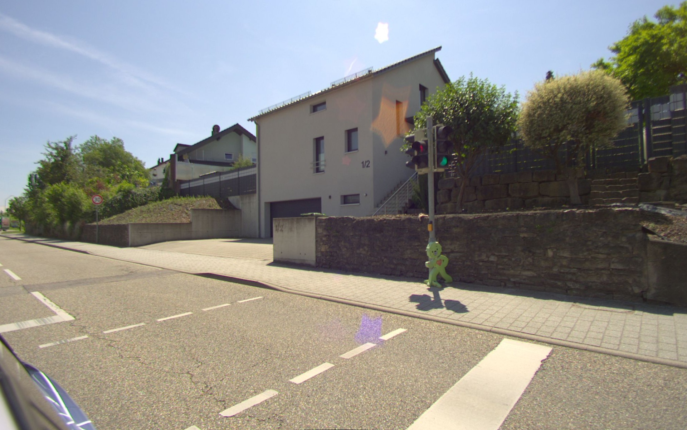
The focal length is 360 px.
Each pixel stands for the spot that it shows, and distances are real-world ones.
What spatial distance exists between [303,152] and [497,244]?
14.2m

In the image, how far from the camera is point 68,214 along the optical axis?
87.1 ft

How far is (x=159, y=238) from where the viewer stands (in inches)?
787

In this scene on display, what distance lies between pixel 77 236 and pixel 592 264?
3067cm

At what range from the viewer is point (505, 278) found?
6476 mm

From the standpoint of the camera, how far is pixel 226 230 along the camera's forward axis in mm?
23056

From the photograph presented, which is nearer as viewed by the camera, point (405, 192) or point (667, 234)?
point (667, 234)

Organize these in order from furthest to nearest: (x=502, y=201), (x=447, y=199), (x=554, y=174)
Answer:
1. (x=447, y=199)
2. (x=502, y=201)
3. (x=554, y=174)

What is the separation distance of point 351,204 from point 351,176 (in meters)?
1.32

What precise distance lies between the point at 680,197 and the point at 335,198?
12.4 m

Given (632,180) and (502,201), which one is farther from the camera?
(502,201)

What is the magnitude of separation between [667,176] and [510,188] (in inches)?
143

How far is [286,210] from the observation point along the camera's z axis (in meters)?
21.1

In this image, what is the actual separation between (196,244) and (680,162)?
18.4 metres

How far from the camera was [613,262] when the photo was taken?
549 cm

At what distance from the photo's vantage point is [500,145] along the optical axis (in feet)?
34.1

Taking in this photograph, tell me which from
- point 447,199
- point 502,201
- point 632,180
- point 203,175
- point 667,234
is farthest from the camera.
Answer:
point 203,175

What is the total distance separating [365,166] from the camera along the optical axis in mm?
16476

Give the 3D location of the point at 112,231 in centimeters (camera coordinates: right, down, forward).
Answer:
(-1335, 99, 2107)

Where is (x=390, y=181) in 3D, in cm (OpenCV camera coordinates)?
(253, -150, 1721)

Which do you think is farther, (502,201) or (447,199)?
(447,199)

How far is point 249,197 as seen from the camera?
76.2 ft

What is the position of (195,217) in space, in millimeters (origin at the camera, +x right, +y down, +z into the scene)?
(-8650, 231, 21595)
